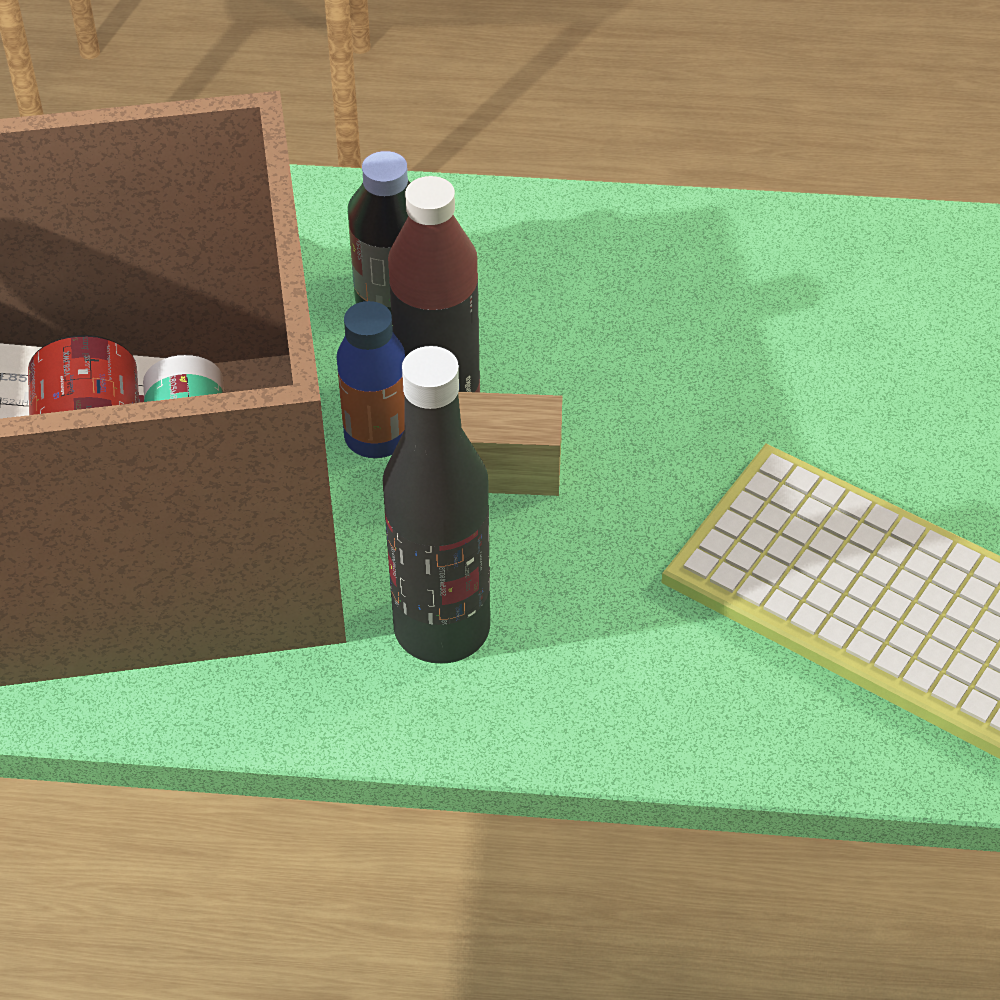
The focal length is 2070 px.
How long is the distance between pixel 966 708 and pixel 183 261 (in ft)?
1.865

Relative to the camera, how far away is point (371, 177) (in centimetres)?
136.7

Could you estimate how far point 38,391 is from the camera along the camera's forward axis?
4.069 ft

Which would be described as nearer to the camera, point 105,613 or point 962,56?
point 105,613

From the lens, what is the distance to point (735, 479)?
4.447 ft

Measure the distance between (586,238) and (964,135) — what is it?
4.716ft

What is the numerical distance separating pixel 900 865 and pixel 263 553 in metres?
1.088

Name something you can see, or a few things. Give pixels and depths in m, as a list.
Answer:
- bottle (371,381): 1.312 m

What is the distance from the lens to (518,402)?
4.374ft

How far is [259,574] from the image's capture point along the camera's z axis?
1.209m

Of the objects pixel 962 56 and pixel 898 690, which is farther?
pixel 962 56

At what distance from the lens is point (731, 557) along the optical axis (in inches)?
50.88

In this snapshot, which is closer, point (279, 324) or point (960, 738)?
point (960, 738)

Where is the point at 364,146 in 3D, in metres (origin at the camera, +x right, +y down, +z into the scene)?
(-0.182, -0.475, 2.783)

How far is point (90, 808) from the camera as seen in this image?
2.126 m

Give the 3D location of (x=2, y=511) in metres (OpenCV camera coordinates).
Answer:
(-0.272, 0.006, 1.133)

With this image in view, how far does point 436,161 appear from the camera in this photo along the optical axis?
2.763 m

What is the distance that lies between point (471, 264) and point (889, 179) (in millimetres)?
1555
